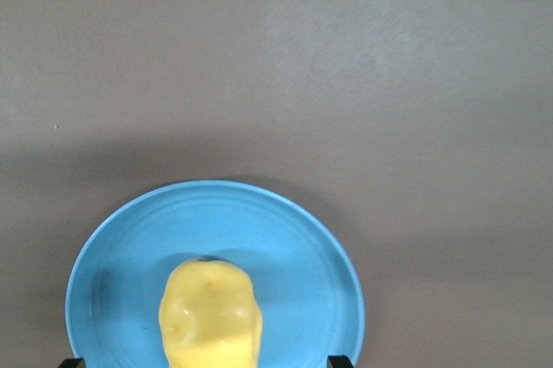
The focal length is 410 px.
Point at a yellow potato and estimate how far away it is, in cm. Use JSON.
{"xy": [212, 328], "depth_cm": 23.5}
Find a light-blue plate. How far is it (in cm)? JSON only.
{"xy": [311, 270], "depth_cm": 26.8}
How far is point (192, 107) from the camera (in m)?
0.255
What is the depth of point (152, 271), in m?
0.277
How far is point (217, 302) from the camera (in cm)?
23.7
